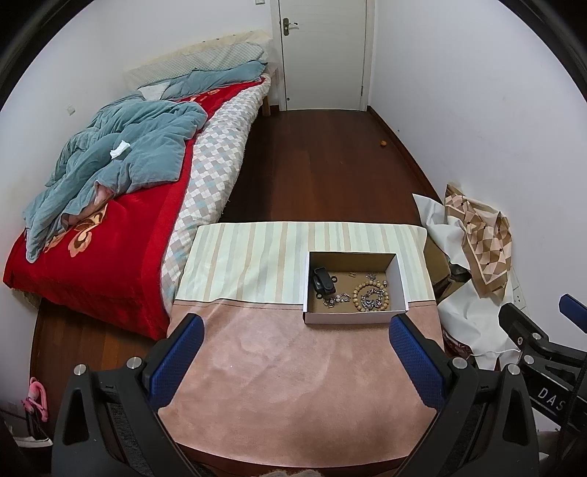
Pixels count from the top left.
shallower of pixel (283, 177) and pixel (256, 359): Pixel (256, 359).
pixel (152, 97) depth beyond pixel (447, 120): 485 mm.
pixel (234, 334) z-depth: 399 mm.
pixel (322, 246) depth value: 509 mm.
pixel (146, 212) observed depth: 522 mm.
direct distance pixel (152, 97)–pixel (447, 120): 2235 mm.
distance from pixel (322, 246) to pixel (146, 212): 486 mm.
